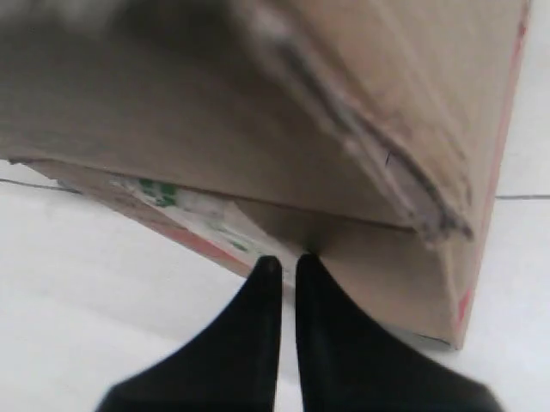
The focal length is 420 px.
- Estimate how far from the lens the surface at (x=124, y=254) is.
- 33.2 cm.
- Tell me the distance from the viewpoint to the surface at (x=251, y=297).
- 9.0 cm.
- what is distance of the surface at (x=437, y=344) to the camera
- 23.8 cm.
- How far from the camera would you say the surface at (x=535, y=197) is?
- 26.0 cm.
